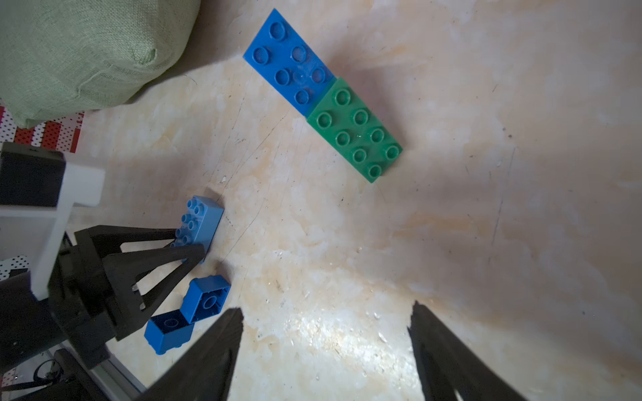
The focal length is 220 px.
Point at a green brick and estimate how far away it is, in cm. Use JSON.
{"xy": [358, 131], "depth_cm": 14.9}
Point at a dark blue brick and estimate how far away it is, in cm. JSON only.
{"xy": [291, 65], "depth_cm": 14.3}
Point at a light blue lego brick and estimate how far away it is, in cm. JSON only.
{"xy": [201, 222], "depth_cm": 23.7}
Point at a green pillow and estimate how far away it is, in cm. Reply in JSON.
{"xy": [86, 52], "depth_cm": 22.9}
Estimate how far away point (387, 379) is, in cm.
15.5
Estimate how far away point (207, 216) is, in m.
0.240
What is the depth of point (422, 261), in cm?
15.6
